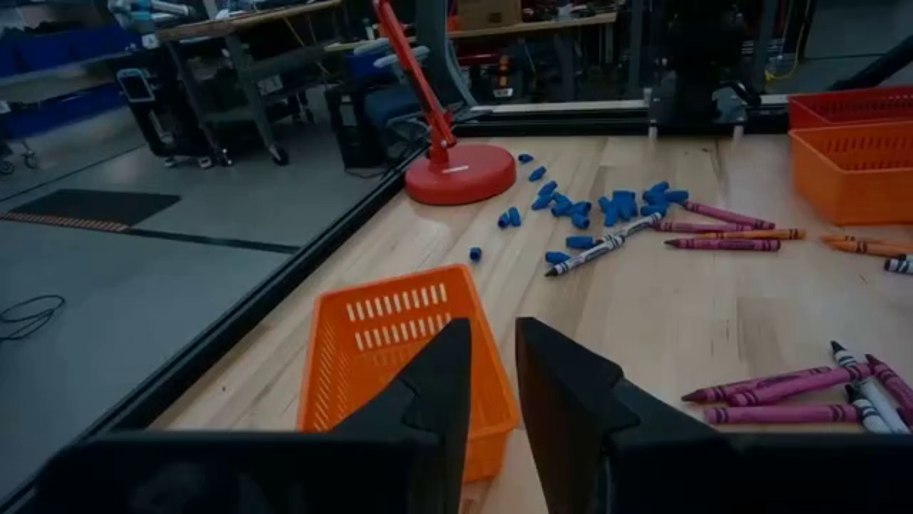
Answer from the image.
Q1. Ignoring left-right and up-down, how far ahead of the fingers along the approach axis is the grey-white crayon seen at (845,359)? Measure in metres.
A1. About 0.150 m

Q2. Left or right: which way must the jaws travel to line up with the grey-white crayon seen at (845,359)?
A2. Right

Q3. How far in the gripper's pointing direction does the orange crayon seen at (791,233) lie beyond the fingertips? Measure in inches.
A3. About 11.5 in

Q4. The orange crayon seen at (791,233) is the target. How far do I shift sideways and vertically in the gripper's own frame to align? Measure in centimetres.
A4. Right by 28.1 cm, down by 5.9 cm

